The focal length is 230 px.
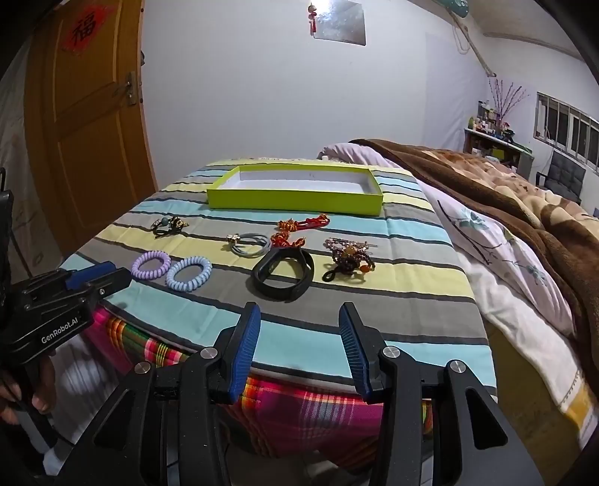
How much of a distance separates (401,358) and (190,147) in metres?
1.549

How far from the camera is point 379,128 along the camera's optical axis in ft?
4.936

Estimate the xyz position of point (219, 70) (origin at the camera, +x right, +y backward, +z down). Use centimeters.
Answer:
(-47.3, -101.2, -108.9)

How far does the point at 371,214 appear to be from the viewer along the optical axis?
334 millimetres

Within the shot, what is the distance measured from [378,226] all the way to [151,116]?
4.928 feet

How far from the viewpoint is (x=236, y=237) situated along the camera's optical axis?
0.269m

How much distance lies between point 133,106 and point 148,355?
3.883 feet

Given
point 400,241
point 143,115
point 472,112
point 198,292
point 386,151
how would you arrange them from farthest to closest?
1. point 472,112
2. point 143,115
3. point 386,151
4. point 400,241
5. point 198,292

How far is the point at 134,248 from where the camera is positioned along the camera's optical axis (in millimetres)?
277

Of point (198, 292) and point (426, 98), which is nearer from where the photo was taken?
point (198, 292)

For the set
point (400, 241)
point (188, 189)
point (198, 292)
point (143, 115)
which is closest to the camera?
point (198, 292)

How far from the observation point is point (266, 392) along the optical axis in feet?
0.439

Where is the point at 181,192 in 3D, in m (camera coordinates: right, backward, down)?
(-0.253, -0.444, -0.128)

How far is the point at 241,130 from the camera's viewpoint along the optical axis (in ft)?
4.211

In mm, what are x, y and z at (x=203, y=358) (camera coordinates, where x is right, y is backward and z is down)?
(-34, -72, 39)

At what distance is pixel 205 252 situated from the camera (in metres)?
0.267

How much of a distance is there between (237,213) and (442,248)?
0.305 metres

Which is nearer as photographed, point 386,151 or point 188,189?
point 188,189

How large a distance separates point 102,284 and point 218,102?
1407 millimetres

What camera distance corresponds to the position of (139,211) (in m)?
0.383

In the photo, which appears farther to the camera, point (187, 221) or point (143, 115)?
point (143, 115)

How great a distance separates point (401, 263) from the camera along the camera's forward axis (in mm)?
242

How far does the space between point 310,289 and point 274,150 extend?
4.611 feet
